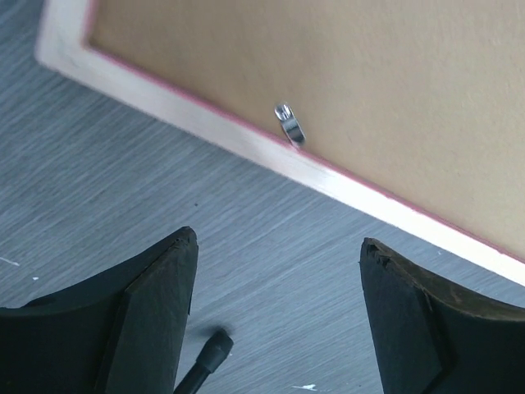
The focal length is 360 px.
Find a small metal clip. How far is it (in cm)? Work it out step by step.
Pixel: (283, 111)
Edges: (278, 104), (301, 145)
Size in the image = sqrt((301 - 278)^2 + (145 - 104)^2) = 47 px
True size: about 2.5 cm
Distance = focal length * true size / size in the image = 360 * 2.5 / 47 = 19.1 cm
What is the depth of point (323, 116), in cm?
18.8
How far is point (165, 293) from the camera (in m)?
0.108
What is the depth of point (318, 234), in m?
0.227
